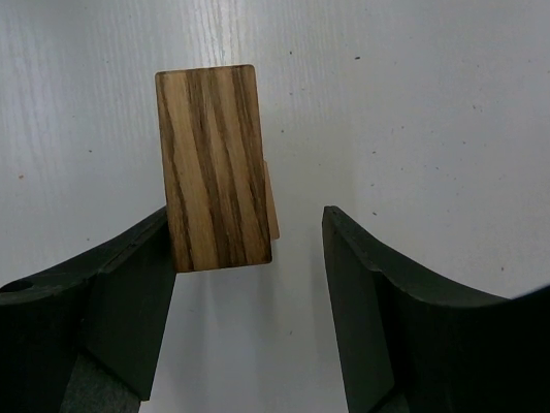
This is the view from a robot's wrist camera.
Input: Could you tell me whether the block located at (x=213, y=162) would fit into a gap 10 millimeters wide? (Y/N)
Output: N
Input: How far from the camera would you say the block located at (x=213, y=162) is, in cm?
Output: 12.0 centimeters
